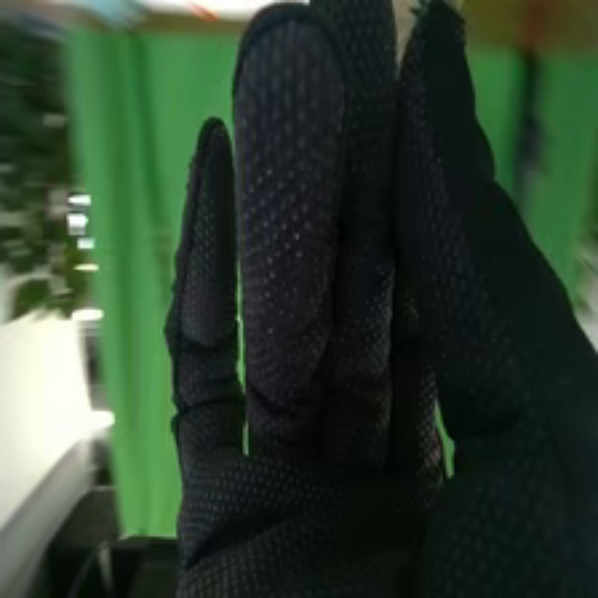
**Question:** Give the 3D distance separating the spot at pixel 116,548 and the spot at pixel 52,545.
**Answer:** 86.7 cm

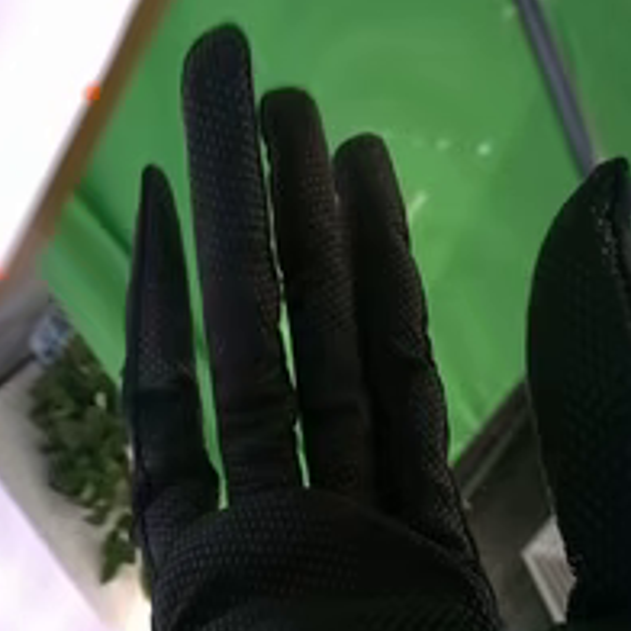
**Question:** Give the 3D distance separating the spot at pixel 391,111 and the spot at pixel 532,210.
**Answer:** 52.9 cm

